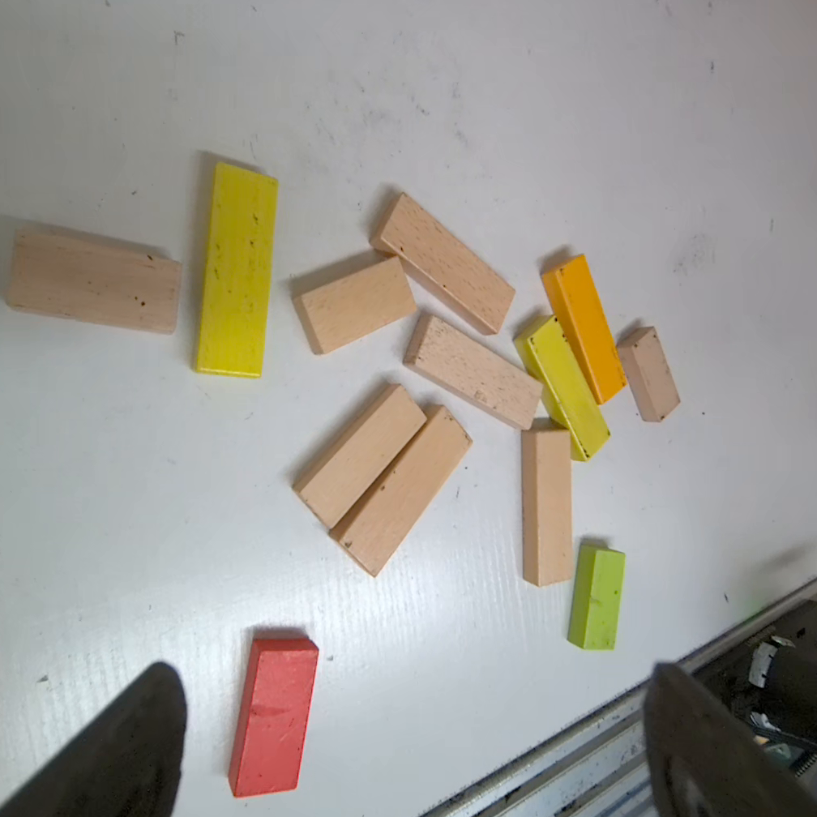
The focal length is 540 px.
Question: Could you tell me how long the yellow plank at (237, 276) is in the real world?
a) 2.7 cm
b) 4.8 cm
c) 8.7 cm
Answer: c)

Question: will need to grip the red plank at (281, 668), how wide is it
a) 3.2 cm
b) 2.1 cm
c) 4.8 cm
Answer: a)

Question: open gripper how much for the yellow plank at (237, 276)?
a) 2.8 cm
b) 1.6 cm
Answer: a)

Question: Quick one: the yellow plank at (237, 276) or the lime green block at (600, 566), which is farther out from the camera?
a) the lime green block
b) the yellow plank
Answer: a)

